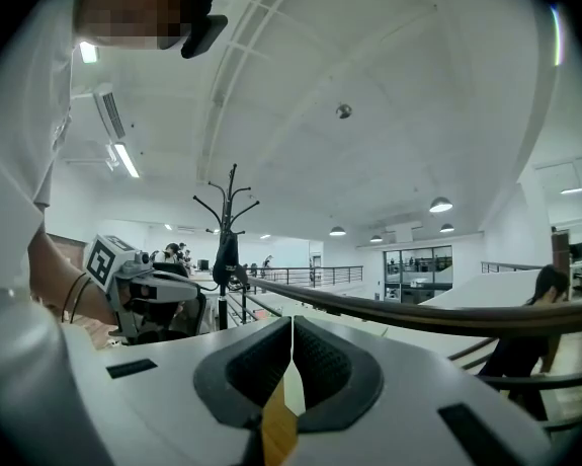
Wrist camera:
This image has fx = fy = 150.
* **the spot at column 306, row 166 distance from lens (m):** 3.67
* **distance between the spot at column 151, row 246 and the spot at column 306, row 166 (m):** 5.35
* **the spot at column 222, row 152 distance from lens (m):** 3.04
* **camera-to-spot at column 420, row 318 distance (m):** 0.35
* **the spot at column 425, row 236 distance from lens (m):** 4.58
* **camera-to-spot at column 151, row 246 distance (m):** 3.98
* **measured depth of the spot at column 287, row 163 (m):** 3.57
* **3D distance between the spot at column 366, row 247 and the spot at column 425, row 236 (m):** 2.45
